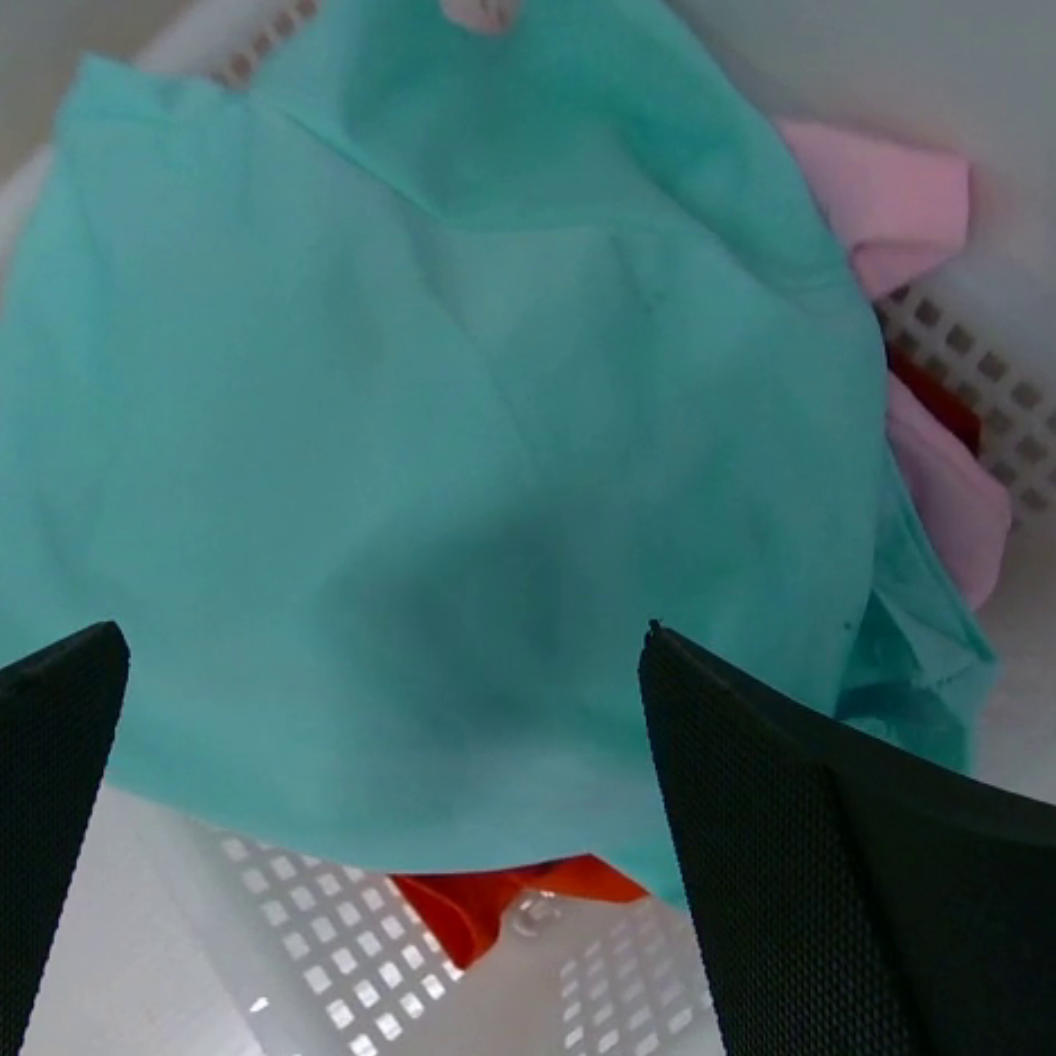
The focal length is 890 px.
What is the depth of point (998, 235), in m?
0.207
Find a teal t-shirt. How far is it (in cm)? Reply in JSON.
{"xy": [417, 451], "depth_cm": 20.1}
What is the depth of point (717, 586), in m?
0.201
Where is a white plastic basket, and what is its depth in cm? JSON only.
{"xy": [325, 958], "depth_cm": 24.2}
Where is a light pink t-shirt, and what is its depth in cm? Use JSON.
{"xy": [908, 212], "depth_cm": 20.7}
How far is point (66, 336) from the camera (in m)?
0.263
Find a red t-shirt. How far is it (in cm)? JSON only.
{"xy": [485, 904], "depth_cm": 27.0}
